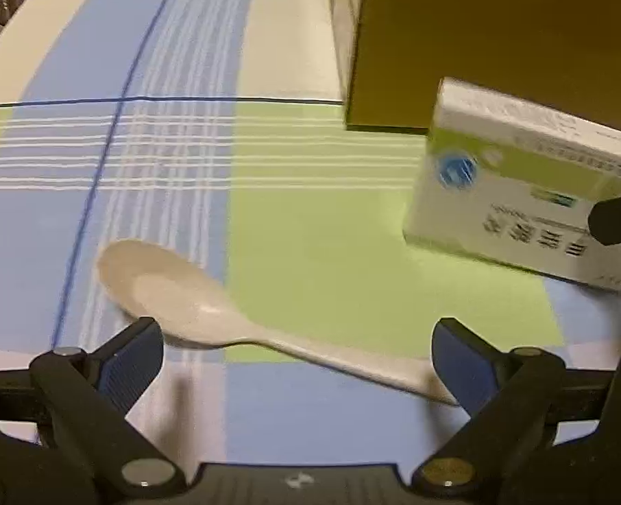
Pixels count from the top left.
1. Say the depth of the surface at (205, 108). Measure in cm. A rough figure will do.
Approximately 28 cm.
2. How far back from the lens is the surface at (552, 22), in cm? A rough figure will do.
The depth is 22 cm.
3. Quick check: how far is the tabletop at (180, 52) from the surface at (552, 22), in cm? A rough figure will do.
Roughly 23 cm in a straight line.
